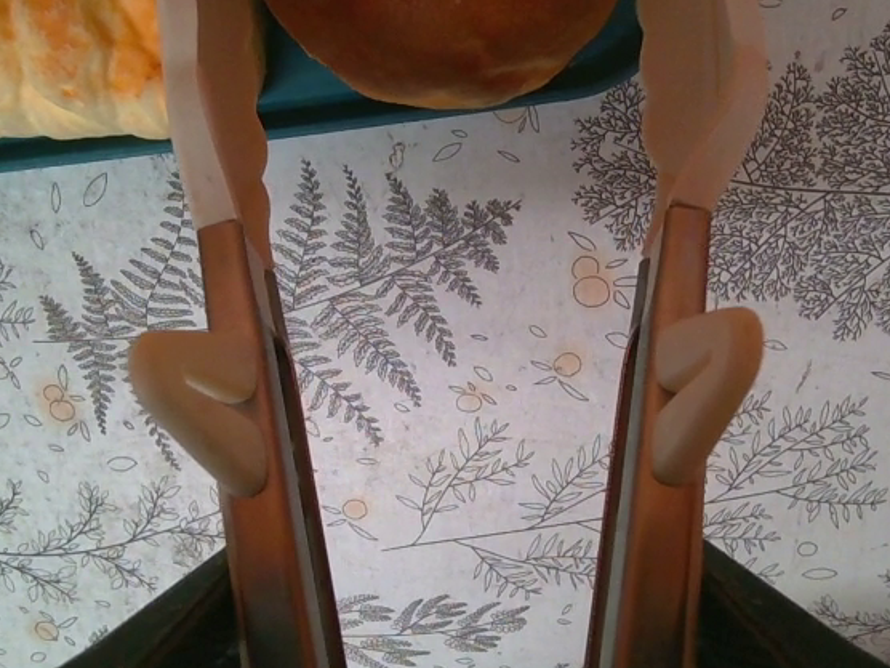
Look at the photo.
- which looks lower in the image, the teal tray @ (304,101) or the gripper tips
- In the image, the gripper tips appear lower than the teal tray @ (304,101).
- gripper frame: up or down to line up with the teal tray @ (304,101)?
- For pointing at the teal tray @ (304,101), the required vertical shift in the gripper's frame is up.
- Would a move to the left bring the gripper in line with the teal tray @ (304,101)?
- yes
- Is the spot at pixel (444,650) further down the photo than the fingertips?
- Yes.
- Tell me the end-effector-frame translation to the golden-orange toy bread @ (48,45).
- Measured from the fingertips in gripper coordinates, the golden-orange toy bread @ (48,45) lies 0.088 m to the left, 0.071 m up and 0.075 m forward.
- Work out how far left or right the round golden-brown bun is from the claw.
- Close to 0.007 m to the left.
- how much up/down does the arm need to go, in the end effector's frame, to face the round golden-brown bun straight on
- Offset is 0.073 m up.
